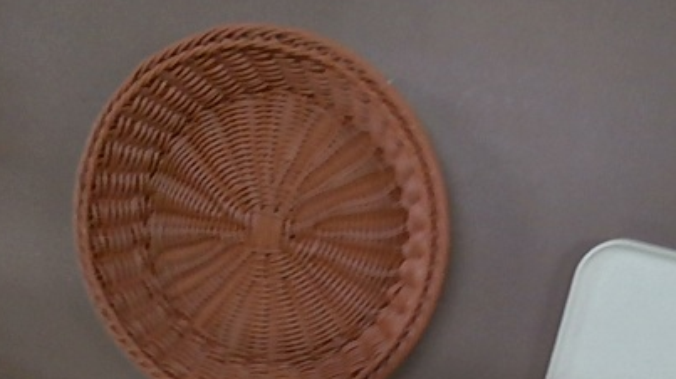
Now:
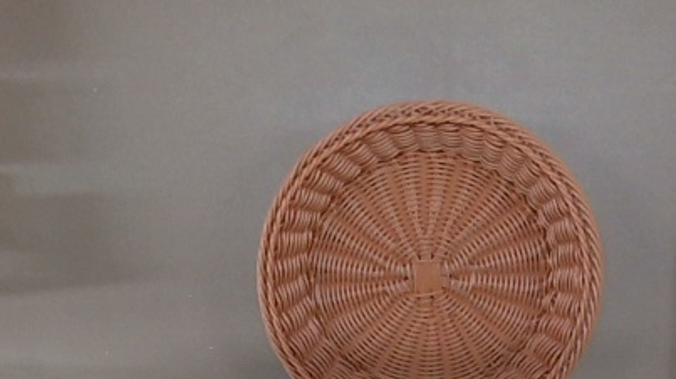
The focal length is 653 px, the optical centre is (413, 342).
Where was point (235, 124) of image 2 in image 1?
[108, 17]
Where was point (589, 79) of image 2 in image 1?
[495, 55]
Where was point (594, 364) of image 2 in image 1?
[435, 378]
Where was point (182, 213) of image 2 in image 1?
[35, 100]
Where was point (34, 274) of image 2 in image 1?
out of view
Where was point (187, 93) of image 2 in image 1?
out of view
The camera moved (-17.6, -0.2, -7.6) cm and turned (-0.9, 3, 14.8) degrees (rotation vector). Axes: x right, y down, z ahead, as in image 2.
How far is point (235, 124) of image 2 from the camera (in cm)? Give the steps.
In image 1: (108, 17)
Lens distortion: small
Without the rotation = (108, 17) rotated by (0.9, -3, -14.8) degrees = (-15, 91)
Parallax in x = -15 - 235 = -250 px
Pixels from centre = -15 - 413 = -428 px
Depth = (focal length * move right - pixels from centre * move ahead) / parallax = (653 * (-17.6) - (-428) * (-7.6)) / (-250) = (-11492.8 - 3252.8) / (-250) = -14745.6 / (-250) = 59.0 cm
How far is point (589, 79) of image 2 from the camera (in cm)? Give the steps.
In image 1: (495, 55)
Lens distortion: small
Without the rotation = (495, 55) rotated by (0.9, -3, -14.8) degrees = (384, 36)
Parallax in x = 384 - 589 = -205 px
Pixels from centre = 384 - 413 = -29 px
Depth = (focal length * move right - pixels from centre * move ahead) / parallax = (653 * (-17.6) - (-29) * (-7.6)) / (-205) = (-11492.8 - 220.4) / (-205) = -11713.2 / (-205) = 57.1 cm
